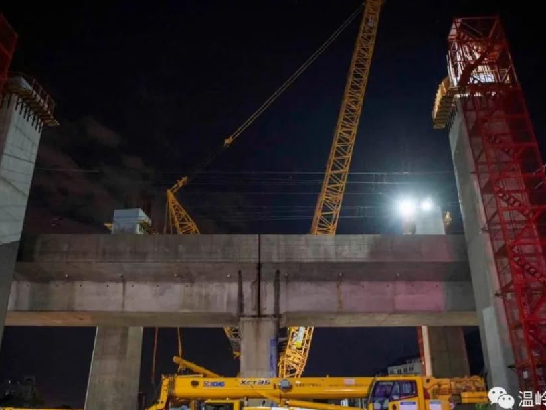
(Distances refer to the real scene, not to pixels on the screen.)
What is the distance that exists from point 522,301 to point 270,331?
468 inches

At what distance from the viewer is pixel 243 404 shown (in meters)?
19.9

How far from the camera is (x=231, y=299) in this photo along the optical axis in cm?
2744

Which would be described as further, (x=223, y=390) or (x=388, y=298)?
(x=388, y=298)

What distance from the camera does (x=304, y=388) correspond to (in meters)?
19.9

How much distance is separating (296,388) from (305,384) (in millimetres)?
375

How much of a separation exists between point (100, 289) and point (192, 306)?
16.9 feet

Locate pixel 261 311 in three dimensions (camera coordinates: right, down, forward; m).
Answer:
(-0.62, 5.62, 26.81)

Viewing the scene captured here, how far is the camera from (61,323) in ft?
101

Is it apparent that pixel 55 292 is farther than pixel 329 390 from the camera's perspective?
Yes

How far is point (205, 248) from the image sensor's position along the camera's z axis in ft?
84.5

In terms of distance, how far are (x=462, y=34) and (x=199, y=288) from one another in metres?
20.2

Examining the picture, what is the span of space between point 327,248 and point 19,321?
61.4 ft

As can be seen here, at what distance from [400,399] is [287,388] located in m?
4.29

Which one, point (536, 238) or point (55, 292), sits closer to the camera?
point (536, 238)

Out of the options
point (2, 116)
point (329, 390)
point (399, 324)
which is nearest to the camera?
point (329, 390)

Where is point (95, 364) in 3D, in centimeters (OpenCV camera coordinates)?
(-1296, 1164, 3693)

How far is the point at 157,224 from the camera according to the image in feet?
200

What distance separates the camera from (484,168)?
82.3ft

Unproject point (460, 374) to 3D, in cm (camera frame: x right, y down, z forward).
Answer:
(1330, 1198, 3632)

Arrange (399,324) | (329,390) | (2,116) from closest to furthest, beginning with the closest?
(329,390)
(2,116)
(399,324)

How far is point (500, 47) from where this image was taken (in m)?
27.7

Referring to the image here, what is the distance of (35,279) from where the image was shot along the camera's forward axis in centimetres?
2754
